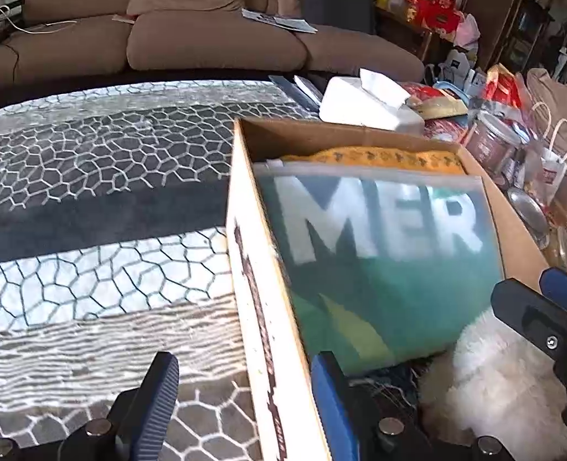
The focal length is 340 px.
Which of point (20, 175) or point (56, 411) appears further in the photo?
point (20, 175)

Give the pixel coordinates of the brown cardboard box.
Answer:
(263, 324)

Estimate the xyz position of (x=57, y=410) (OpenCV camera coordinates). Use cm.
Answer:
(-19.7, 15.4, 22.1)

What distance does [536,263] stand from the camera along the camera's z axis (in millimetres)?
275

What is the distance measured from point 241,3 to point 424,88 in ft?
3.460

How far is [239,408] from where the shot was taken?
0.269m

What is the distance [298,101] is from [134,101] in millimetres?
341

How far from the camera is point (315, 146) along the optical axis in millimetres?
337

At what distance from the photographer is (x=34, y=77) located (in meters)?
0.854

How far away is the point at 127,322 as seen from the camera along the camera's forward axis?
30.0 centimetres

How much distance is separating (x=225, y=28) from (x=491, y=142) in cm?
103.4

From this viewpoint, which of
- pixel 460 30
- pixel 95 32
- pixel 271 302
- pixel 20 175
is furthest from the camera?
pixel 460 30

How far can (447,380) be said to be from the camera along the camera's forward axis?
22.5 centimetres

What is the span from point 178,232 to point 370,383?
27.5 centimetres

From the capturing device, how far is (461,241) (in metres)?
0.306

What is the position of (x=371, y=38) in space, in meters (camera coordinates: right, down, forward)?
(0.444, -0.937, 1.443)

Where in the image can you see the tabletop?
(53,236)

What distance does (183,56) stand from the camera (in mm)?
1028

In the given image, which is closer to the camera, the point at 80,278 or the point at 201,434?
the point at 201,434
